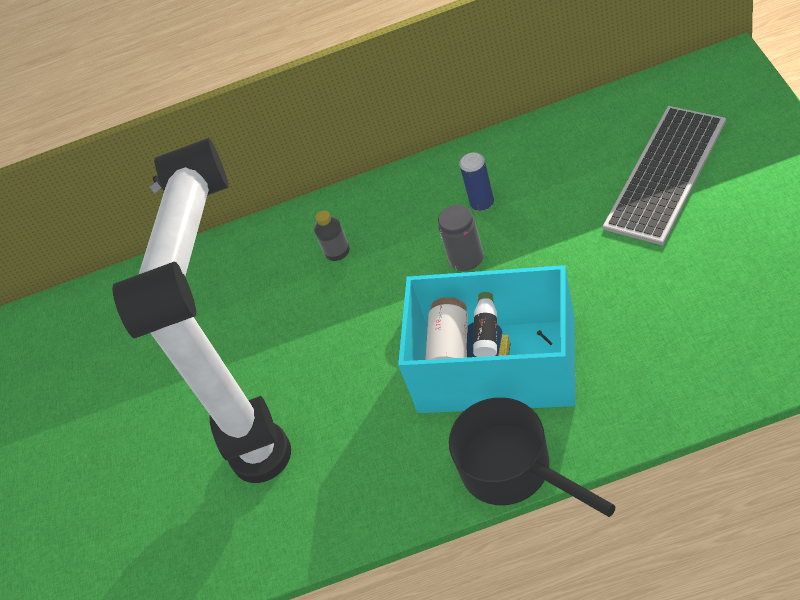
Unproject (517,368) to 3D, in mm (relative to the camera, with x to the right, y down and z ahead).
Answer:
(209, 122, 2058)

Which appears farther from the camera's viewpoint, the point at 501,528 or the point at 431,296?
the point at 501,528

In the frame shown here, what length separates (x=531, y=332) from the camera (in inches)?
89.04

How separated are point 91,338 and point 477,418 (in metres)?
0.912

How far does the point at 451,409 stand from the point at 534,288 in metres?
0.278

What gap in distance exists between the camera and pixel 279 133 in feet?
8.102

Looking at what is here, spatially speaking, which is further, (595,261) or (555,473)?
(595,261)

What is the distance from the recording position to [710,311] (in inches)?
86.73

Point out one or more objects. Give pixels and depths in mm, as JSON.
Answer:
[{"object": "jar", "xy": [460, 237], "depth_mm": 2299}, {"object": "can", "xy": [476, 181], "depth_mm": 2399}]

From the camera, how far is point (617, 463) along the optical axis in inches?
81.07

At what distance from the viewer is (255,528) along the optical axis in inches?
84.41

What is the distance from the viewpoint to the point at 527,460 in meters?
2.098

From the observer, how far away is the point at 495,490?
201.2 cm

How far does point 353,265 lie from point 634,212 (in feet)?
1.959

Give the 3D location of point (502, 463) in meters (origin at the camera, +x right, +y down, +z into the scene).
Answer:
(0.187, 0.298, 2.105)

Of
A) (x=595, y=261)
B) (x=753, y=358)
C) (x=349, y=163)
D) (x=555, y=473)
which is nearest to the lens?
(x=555, y=473)

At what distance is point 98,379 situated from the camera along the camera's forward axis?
2.438 metres
